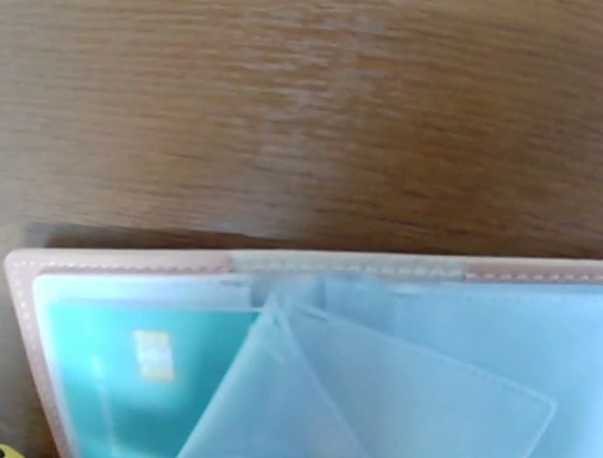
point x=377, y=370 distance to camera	90 millimetres
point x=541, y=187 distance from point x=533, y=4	32 millimetres
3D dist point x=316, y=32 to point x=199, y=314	57 millimetres
